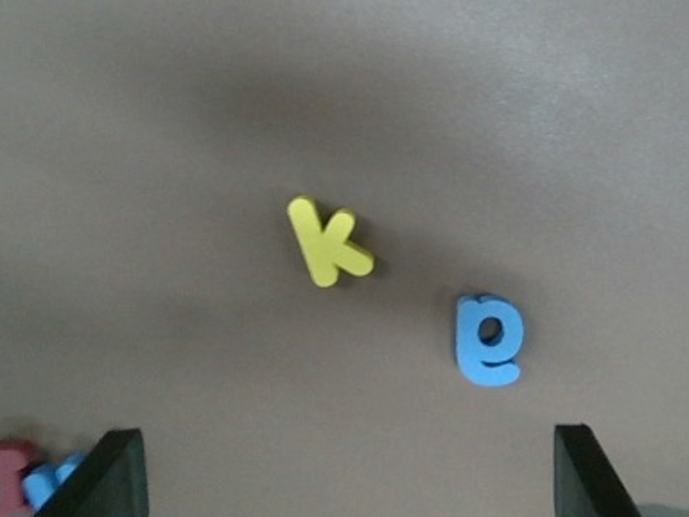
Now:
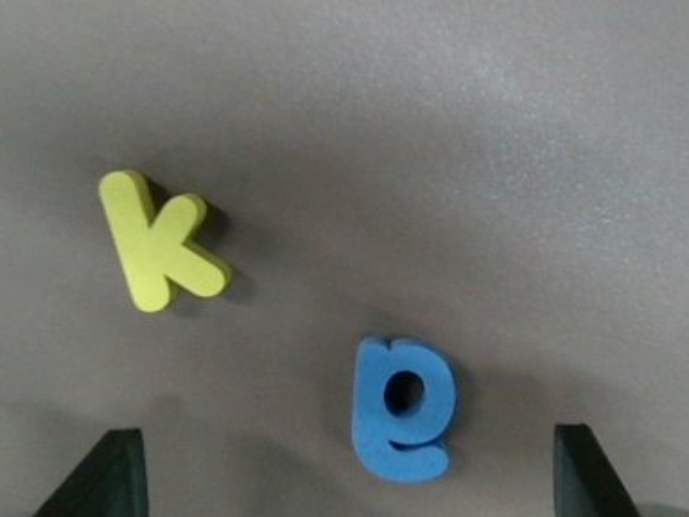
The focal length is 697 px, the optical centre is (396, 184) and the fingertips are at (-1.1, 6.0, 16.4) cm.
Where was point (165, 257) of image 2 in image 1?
[333, 252]
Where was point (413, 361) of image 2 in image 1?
[495, 311]
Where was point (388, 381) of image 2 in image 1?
[480, 324]
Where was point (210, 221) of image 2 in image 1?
[360, 226]
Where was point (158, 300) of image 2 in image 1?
[330, 279]
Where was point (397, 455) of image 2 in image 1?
[487, 369]
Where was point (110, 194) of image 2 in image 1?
[296, 213]
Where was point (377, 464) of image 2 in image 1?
[474, 376]
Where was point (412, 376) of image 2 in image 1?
[495, 320]
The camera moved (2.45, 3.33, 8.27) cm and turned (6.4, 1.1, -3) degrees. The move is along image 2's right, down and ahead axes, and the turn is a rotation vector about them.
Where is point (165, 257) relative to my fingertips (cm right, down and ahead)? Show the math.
In image 1: (333, 252)
Lens distortion: small
Corrected for the turn = (333, 252) rotated by (-6.4, -1.1, 3) degrees = (313, 328)
Parallax in x = 313 - 165 = 148 px
Pixels from centre = 313 - 396 = -83 px
Depth = (focal length · move right - pixels from centre · move ahead) / parallax = (697 · 2.45 - (-83) · 8.27) / 148 = (1707.65 - (-686.41)) / 148 = 2394.06 / 148 = 16.2 cm
Right of the camera = (x - centre x) · depth / focal length = (165 - 396) · 16.2 / 697 = -5.4 cm
Down from the camera = (y - centre y) · depth / focal length = (257 - 184) · 16.2 / 697 = 1.7 cm
From the fingertips = (right, down, depth) - fingertips = (-5.4, 1.7, 16.2) - (-1.1, 6.0, 16.4) = (-4.3, -4.3, -0.2) cm
Would the fingertips close on that exact spot? no
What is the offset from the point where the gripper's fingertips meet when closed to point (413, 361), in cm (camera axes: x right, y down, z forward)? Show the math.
In image 1: (495, 311)
Lens distortion: small
Corrected for the turn = (495, 311) rotated by (-6.4, -1.1, 3) degrees = (475, 398)
Parallax in x = 475 - 413 = 62 px
Pixels from centre = 475 - 396 = 79 px
Depth = (focal length · move right - pixels from centre · move ahead) / parallax = (697 · 2.45 - 79 · 8.27) / 62 = (1707.65 - 653.33) / 62 = 1054.32 / 62 = 17.0 cm
Right of the camera = (x - centre x) · depth / focal length = (413 - 396) · 17.0 / 697 = 0.4 cm
Down from the camera = (y - centre y) · depth / focal length = (361 - 184) · 17.0 / 697 = 4.3 cm
From the fingertips = (right, down, depth) - fingertips = (0.4, 4.3, 17.0) - (-1.1, 6.0, 16.4) = (1.5, -1.7, 0.6) cm
Would the fingertips close on that exact spot? maybe
